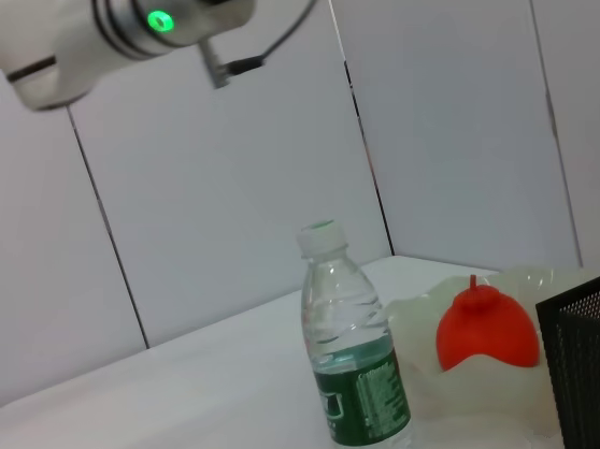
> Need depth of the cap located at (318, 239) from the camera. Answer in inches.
16.7 in
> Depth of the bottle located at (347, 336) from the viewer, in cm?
42.6 cm
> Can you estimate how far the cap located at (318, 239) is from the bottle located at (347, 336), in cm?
6.7 cm
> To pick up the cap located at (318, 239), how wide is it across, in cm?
2.1 cm
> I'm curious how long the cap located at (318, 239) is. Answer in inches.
1.2 in
